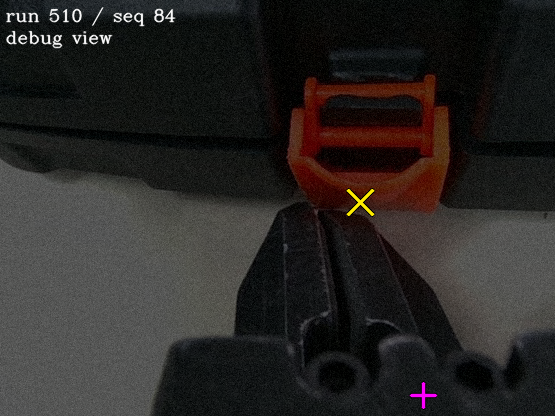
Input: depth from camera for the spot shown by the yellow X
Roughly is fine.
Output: The spot shown by the yellow X is at a depth of 83 millimetres.
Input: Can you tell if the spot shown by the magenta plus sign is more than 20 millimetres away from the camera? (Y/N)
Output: Y
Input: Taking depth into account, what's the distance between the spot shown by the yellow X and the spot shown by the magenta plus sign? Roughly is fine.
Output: The spot shown by the yellow X and the spot shown by the magenta plus sign sit about 40 millimetres from each other.
